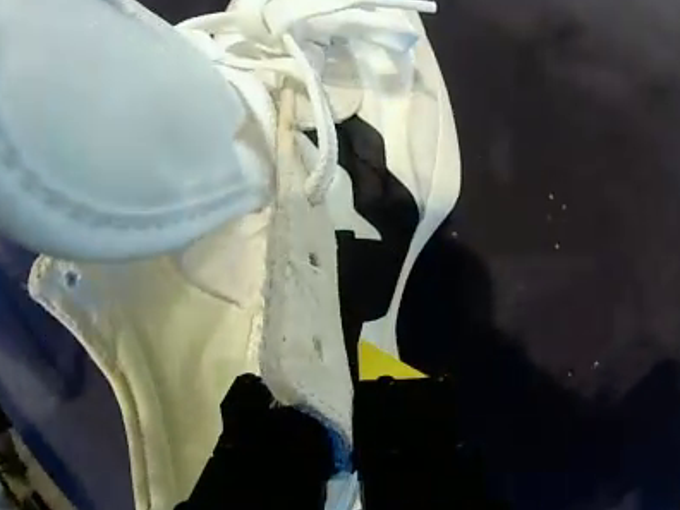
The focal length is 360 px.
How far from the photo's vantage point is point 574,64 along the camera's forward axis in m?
0.199

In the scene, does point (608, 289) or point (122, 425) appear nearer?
point (608, 289)

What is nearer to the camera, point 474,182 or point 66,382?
point 474,182

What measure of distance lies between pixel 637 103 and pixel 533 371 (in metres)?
0.216

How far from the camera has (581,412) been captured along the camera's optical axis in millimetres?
193

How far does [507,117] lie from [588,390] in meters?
0.196

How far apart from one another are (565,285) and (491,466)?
13.1 cm

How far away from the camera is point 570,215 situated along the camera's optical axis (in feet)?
0.655

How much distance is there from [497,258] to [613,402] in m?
0.148

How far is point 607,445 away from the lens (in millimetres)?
187

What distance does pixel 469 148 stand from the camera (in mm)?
212

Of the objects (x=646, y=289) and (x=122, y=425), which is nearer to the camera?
(x=646, y=289)

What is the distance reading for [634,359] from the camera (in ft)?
0.614

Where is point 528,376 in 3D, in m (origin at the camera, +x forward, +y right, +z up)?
(0.201, 0.119, -0.082)

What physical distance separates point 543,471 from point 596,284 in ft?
0.454

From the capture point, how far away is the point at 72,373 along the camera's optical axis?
256mm

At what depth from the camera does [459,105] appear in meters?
0.213

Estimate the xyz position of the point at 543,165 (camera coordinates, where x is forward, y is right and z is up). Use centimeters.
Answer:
(20.4, 13.3, 5.5)

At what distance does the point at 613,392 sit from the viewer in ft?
0.620

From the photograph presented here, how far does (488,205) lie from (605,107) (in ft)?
0.414

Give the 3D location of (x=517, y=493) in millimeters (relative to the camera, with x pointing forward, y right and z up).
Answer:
(197, 125, -178)
